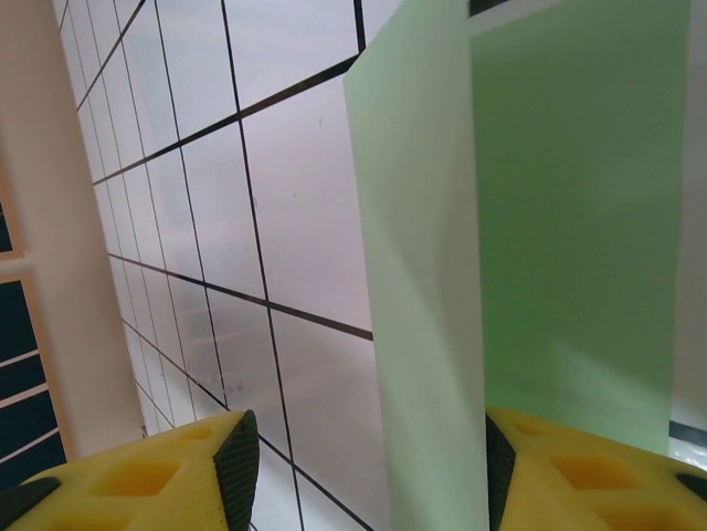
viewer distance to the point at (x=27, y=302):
62.4 cm
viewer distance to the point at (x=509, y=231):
11.5 cm
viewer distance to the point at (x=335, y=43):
15.4 cm
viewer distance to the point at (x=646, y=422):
9.8 cm
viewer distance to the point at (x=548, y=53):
9.8 cm
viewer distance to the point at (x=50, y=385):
64.9 cm
